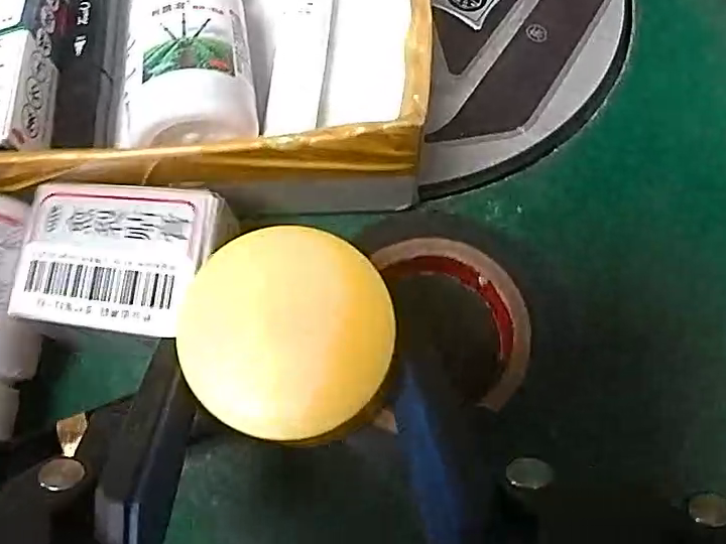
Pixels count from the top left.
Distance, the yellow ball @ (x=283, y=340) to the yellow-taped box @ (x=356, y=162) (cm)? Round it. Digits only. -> 5
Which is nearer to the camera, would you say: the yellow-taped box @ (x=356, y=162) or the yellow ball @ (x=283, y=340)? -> yellow ball
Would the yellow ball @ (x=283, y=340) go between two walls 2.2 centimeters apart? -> no
